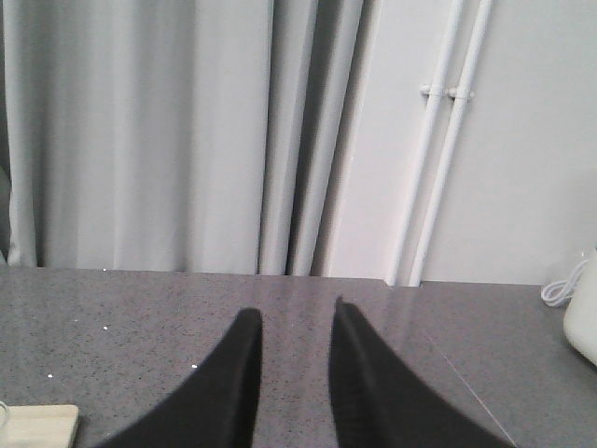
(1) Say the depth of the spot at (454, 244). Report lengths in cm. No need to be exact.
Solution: Roughly 87 centimetres from the viewpoint.
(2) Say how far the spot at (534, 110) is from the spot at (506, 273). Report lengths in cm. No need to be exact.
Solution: roughly 32 centimetres
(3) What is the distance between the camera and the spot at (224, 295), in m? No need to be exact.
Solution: Around 0.72 metres.
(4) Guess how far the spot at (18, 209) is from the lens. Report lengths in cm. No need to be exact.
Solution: 68 centimetres.
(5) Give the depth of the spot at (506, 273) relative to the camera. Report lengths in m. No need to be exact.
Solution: Approximately 0.92 metres.
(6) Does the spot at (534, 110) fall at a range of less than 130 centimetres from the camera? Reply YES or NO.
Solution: YES
